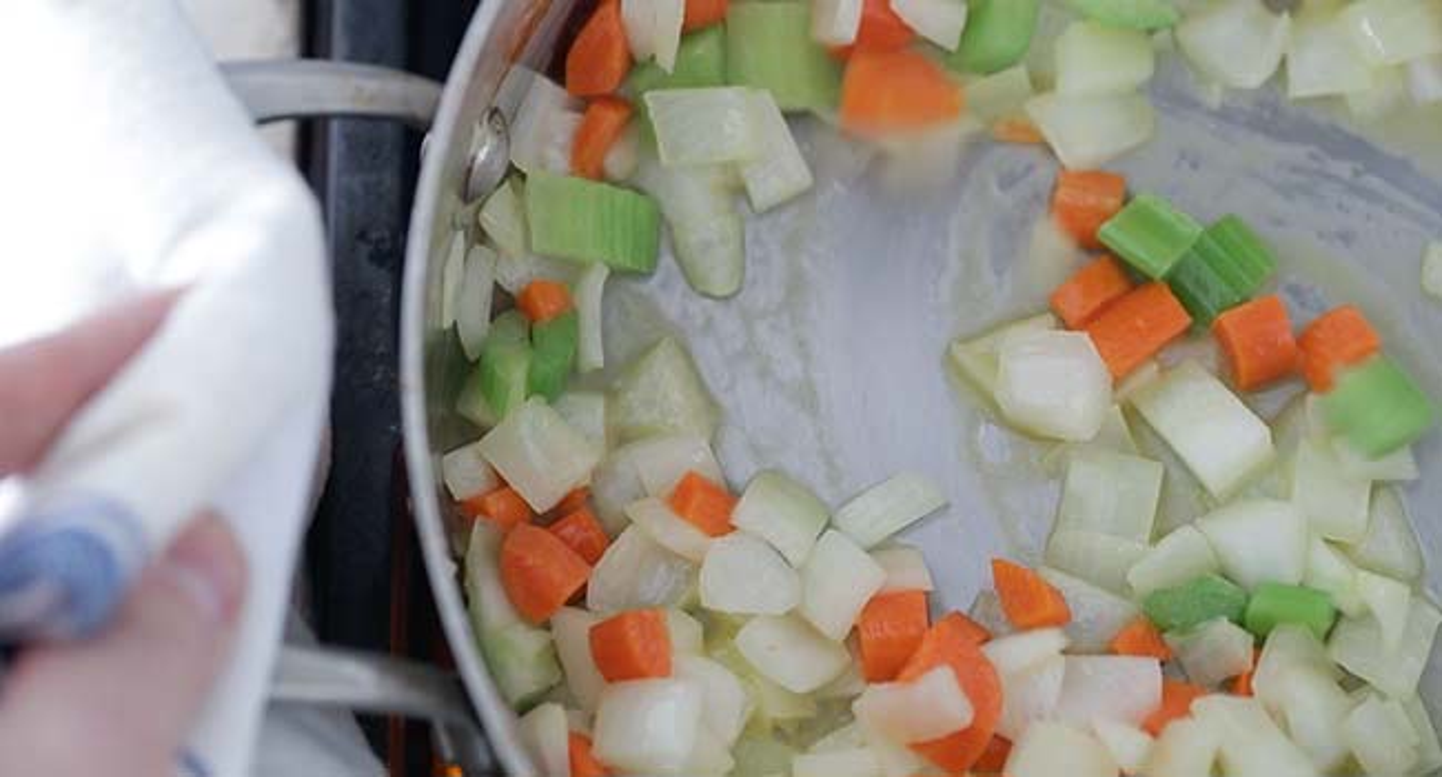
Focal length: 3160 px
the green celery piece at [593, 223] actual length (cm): 1.8
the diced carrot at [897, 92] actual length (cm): 1.6
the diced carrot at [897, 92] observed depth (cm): 41.3
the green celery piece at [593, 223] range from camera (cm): 40.1
